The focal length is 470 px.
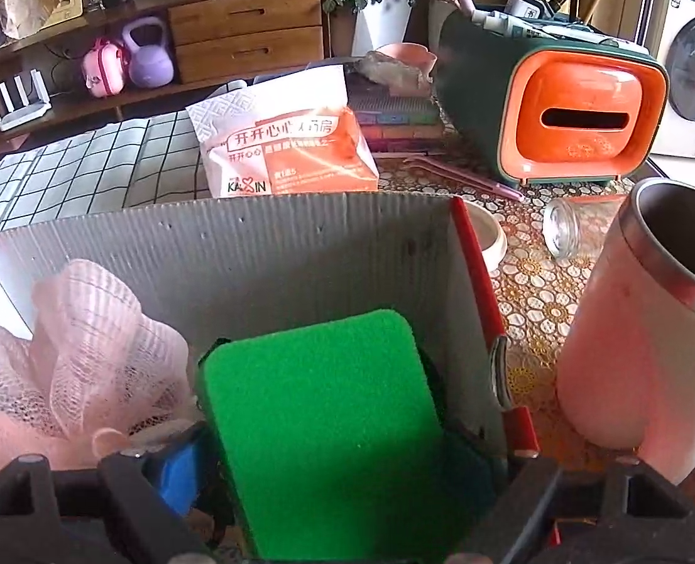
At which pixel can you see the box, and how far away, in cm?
[279,250], 23.2 cm

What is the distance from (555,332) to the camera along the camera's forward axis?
29.0 centimetres

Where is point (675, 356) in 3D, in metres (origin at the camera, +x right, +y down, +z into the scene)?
(0.124, 0.025, 0.143)

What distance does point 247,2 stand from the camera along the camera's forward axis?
130.5 centimetres

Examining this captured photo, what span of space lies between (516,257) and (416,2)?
1537 millimetres

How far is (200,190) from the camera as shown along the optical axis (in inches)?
15.58

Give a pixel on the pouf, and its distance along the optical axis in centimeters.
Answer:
(28, 371), 12.7 centimeters

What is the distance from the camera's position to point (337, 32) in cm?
145.5

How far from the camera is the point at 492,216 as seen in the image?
360 millimetres

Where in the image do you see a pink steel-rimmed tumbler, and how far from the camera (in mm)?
(655, 346), 151 mm

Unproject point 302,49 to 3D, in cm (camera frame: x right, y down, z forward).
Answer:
(-14.7, -79.7, 145.9)

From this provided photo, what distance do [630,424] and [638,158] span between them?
0.324 m

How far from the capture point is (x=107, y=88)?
1.404 metres

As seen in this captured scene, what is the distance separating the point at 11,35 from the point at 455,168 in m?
1.866

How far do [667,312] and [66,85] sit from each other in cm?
206.3

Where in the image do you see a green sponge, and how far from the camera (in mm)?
(324, 416), 120 mm

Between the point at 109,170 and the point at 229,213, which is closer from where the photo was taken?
the point at 229,213

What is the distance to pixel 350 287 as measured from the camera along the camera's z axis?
24.6 centimetres

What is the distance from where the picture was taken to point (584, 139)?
36.3cm

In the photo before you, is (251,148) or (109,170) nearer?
(251,148)

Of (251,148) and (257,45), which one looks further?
(257,45)
